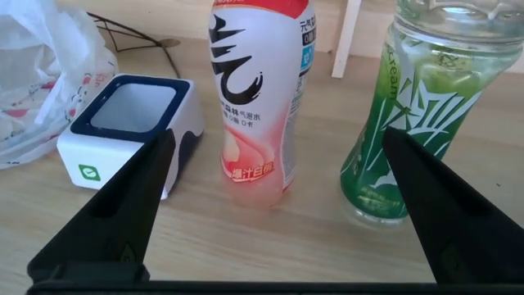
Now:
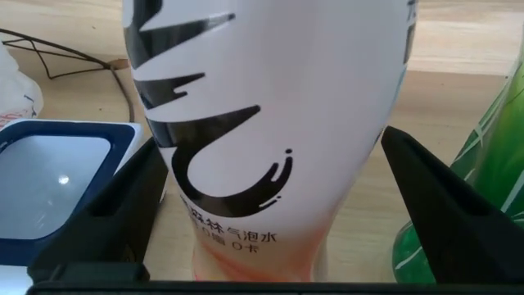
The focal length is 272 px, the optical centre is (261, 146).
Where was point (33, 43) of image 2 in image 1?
[106, 23]
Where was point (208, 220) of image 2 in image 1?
[232, 109]
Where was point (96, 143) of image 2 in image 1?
[167, 90]
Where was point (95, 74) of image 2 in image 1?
[150, 49]
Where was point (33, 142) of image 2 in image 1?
[130, 88]
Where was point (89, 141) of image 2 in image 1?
[163, 89]
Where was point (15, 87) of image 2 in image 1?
[105, 55]
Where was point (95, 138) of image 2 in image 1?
[166, 87]
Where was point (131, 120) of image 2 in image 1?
hidden
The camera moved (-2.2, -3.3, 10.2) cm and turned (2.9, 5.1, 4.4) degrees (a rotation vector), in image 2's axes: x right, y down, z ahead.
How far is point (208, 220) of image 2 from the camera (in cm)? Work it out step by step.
Match in image 1: (232, 109)
Lens distortion: small
Without the rotation = (232, 109) rotated by (-2.9, -5.1, -4.4) degrees = (205, 126)
Shift in y = 126 - 220 = -94 px
Pixels from centre = 126 - 146 = -20 px
Depth = (focal length * move down - pixels from centre * move ahead) / shift = (272 * (-3.3) - (-20) * 10.2) / (-94) = (-897.6 - (-204)) / (-94) = -693.6 / (-94) = 7.4 cm
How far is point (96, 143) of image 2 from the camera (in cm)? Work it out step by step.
Match in image 1: (167, 90)
Lens distortion: small
Without the rotation = (167, 90) rotated by (-2.9, -5.1, -4.4) degrees = (136, 111)
Shift in x = 136 - 96 = 40 px
Pixels from centre = 136 - 261 = -125 px
Depth = (focal length * move right - pixels from centre * move ahead) / shift = (272 * (-2.2) - (-125) * 10.2) / 40 = (-598.4 - (-1275)) / 40 = 676.6 / 40 = 16.9 cm
